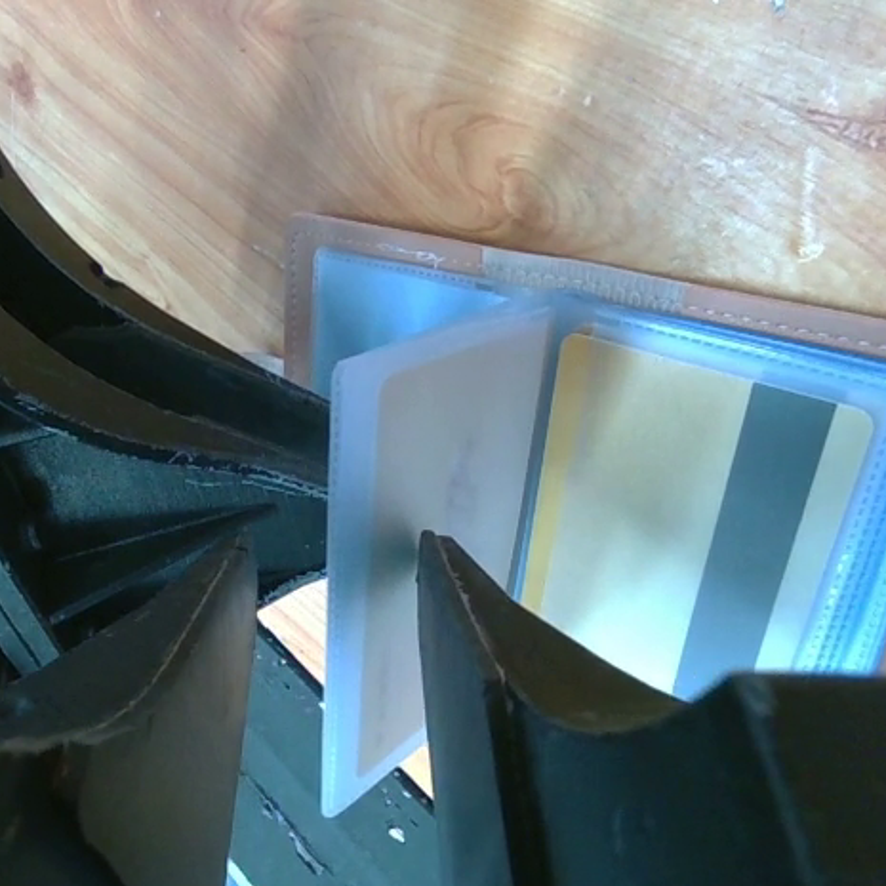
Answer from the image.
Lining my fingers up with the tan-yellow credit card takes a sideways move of 7.1 centimetres right.
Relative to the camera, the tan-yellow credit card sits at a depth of 14.6 centimetres.
